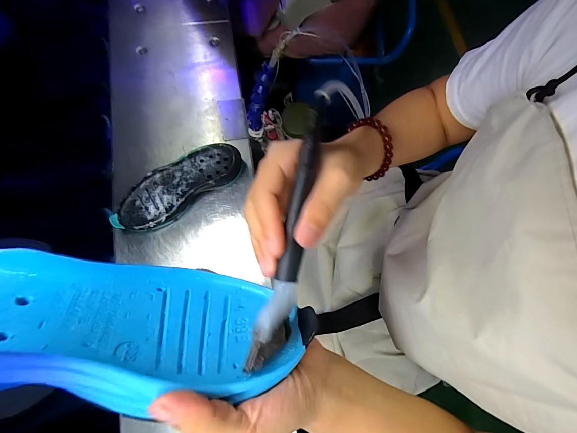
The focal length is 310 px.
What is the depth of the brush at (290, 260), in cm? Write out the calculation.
Edge pixels: (329, 93), (257, 370)
Physical size across the line of sight: about 18.0 cm
Size in pixels = sqrt((329 - 257)^2 + (370 - 93)^2) = 286 px
Distance from the camera = focal length * physical size / size in pixels = 310 * 18.0 / 286 = 19.5 cm
